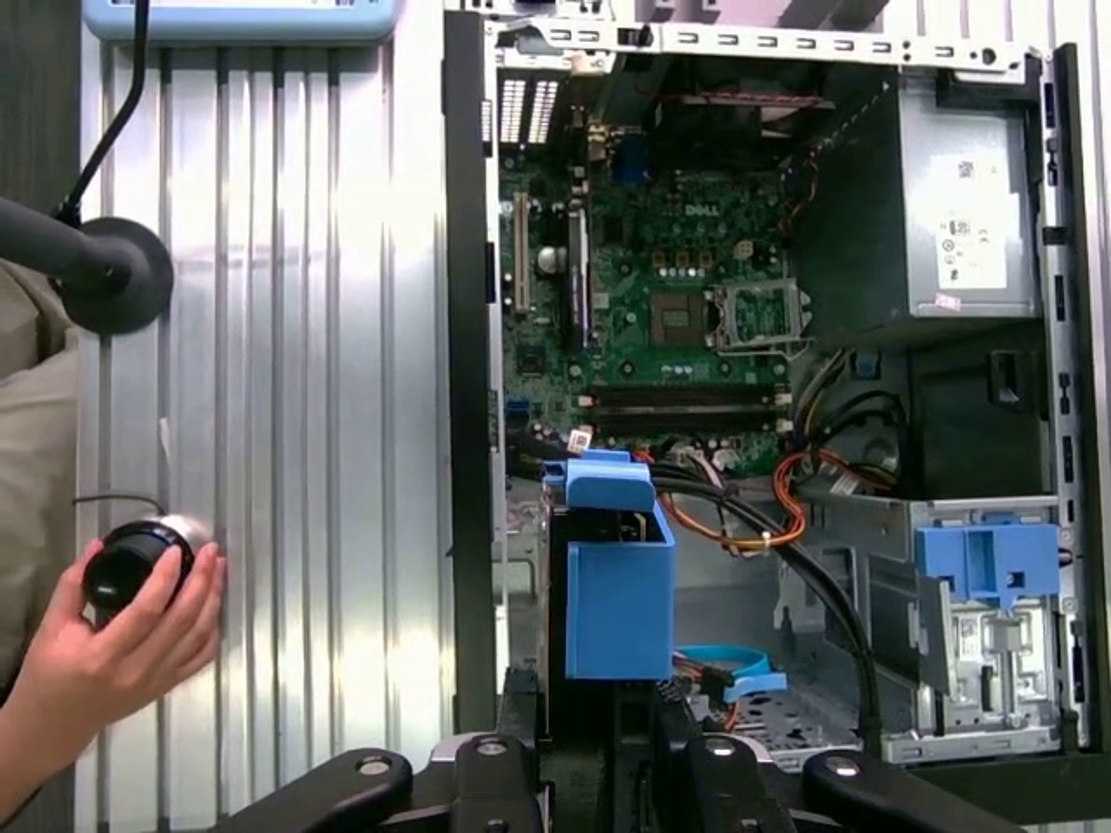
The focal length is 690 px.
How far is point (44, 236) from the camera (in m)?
0.40
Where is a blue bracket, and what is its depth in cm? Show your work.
Pixel: (618, 580)
Edge pixels: (568, 570), (673, 560)
Span in pixels = √((673 − 568)² + (570 − 560)²) = 105 px
Actual span ≈ 2.0 cm
Depth = focal length × actual span ÷ span in pixels = 690 × 2.0 ÷ 105 = 13.1 cm
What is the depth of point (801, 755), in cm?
36.9
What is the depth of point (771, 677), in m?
0.33
